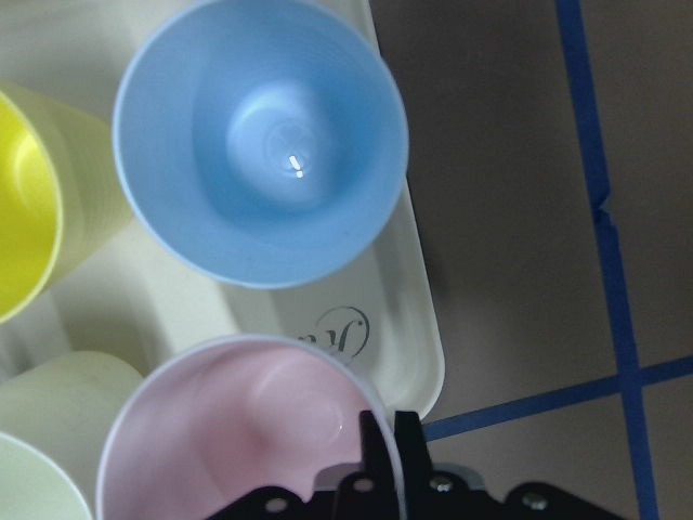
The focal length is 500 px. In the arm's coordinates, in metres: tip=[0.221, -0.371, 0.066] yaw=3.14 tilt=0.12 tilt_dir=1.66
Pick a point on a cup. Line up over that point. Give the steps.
Cup: at (63, 205)
Spot straight below the gripper: (374, 351)
Error right in the picture ≈ -0.096 m
Error up in the picture ≈ 0.077 m
Picture right, in the arm's axes = (cos(yaw), sin(yaw)) = (cos(3.14), sin(3.14)) = (-1.000, 0.002)
Picture up, in the arm's axes = (-sin(yaw), cos(yaw)) = (-0.002, -1.000)
Move = error right × picture right + error up × picture up = -0.096 × (-1.000, 0.002) + 0.077 × (-0.002, -1.000) = (0.096, -0.077) m
New position = tip + move = (0.221, -0.371) + (0.096, -0.077) = (0.317, -0.448) m
Distance to move = √(0.096² + (-0.077)²) = 0.123 m
Already lined up (within 0.02 m)? 0.123 ≥ 0.02, so no
